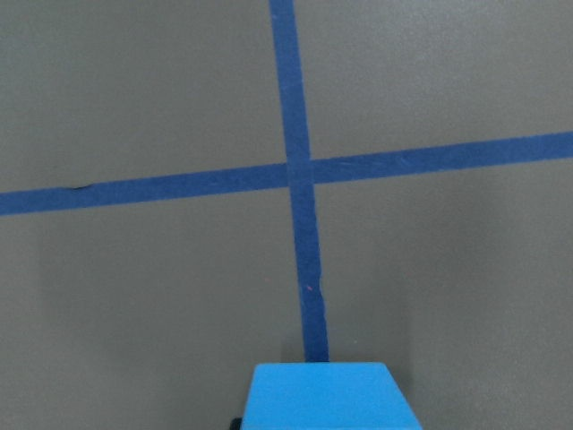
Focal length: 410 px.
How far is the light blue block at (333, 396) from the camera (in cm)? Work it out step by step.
Real size ≈ 4.7 cm
Opposite edges: (249, 396), (403, 396)
Size in the image = 403 - 249 = 154 px
Depth = focal length · real size / size in the image = 410 · 4.7 / 154 = 12.5 cm
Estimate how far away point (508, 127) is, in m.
0.163
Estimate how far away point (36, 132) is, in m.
0.182
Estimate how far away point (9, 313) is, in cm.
18.3
